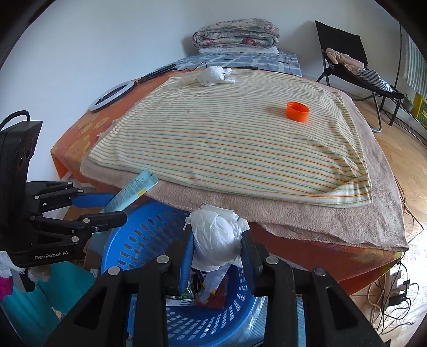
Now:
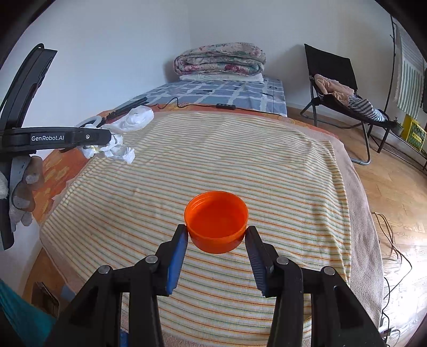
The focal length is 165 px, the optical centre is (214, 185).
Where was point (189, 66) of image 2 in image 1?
[207, 40]
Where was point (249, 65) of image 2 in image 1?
[264, 38]
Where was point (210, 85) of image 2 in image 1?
[229, 55]
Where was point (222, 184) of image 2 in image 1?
[259, 104]
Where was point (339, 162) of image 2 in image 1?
[346, 106]
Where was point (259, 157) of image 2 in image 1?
[284, 93]
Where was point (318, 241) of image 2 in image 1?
[336, 140]
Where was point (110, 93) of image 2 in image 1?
[135, 64]
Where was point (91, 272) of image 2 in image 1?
[151, 164]
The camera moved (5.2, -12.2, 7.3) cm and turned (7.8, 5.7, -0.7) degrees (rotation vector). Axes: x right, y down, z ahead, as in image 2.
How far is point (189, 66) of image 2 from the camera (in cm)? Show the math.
In image 1: (207, 40)
Lens distortion: too large to triangulate
Depth: about 105.7 cm
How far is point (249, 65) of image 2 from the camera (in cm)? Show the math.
In image 1: (264, 38)
Lens distortion: too large to triangulate
Depth: about 97.0 cm
